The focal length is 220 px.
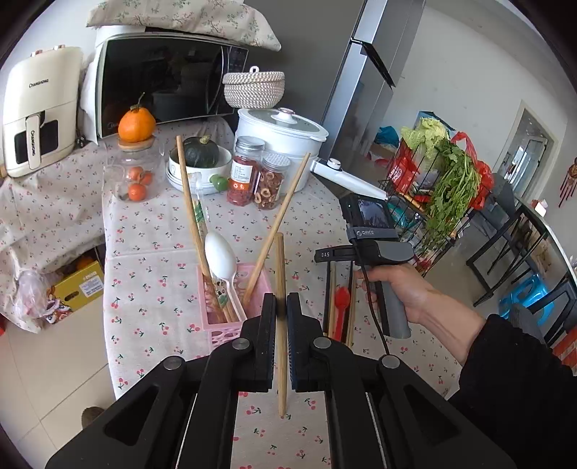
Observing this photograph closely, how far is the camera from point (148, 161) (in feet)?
1.256

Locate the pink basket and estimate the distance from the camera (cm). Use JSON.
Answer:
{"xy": [216, 327], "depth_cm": 18.3}

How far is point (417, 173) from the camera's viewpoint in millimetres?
523

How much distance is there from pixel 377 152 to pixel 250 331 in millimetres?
2906

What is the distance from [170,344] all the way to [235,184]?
1.111ft

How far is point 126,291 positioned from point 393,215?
2.288 feet

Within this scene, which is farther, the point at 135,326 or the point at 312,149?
the point at 312,149

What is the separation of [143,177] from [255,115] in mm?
306

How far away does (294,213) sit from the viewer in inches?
20.84

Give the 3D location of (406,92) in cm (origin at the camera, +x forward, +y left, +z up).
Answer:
(207.2, -165.8, 200.7)

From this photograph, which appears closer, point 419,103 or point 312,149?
point 312,149

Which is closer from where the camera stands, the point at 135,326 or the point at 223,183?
the point at 135,326

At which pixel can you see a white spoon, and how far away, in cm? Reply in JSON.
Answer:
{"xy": [221, 254], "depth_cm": 21.4}

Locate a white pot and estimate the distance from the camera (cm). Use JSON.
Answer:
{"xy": [281, 137], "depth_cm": 43.9}

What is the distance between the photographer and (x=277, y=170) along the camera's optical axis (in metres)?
0.438

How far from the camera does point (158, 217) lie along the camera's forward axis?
38.9 cm

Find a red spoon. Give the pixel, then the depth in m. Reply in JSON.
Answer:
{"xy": [342, 299], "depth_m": 0.364}

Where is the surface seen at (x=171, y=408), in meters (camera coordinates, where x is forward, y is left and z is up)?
(0.047, 0.034, -0.050)

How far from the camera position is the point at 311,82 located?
627 millimetres

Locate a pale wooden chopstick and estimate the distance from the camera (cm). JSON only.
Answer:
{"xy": [280, 267], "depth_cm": 14.2}

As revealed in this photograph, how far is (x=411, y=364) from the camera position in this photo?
28.9cm

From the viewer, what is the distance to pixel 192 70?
424 millimetres
